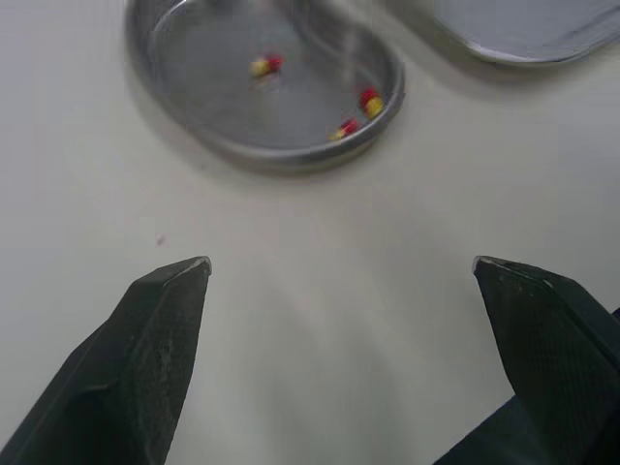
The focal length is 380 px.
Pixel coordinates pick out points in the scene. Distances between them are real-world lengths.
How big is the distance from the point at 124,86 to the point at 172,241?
11.2cm

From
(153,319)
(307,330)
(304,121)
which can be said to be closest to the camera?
(153,319)

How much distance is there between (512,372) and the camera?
8.4 centimetres

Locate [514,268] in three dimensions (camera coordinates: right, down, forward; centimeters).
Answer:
(4.5, 0.8, 8.3)

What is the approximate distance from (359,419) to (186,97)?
0.193 m

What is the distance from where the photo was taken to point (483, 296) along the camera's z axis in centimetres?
9.4

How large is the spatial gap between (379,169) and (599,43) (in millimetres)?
160

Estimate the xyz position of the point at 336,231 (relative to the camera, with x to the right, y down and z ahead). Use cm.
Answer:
(1.2, -0.1, 18.1)

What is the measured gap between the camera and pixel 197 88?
0.735ft

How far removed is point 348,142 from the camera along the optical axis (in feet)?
0.610

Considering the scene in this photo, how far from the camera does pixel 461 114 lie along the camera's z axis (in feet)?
0.686

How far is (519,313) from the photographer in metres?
0.080

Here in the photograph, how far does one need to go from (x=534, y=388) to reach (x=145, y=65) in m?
0.251

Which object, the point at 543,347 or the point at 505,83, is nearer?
the point at 543,347

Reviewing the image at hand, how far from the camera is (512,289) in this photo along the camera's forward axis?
0.269ft

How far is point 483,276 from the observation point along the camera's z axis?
9.3 centimetres

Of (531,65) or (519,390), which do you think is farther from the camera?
(531,65)

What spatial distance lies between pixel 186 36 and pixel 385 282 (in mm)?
201

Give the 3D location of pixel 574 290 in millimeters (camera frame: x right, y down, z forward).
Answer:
(49, 11, 71)

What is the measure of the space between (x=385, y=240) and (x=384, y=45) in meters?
0.116

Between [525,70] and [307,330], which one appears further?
[525,70]

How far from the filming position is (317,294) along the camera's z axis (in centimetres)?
16.7

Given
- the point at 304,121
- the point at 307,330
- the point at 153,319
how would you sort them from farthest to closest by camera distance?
1. the point at 304,121
2. the point at 307,330
3. the point at 153,319
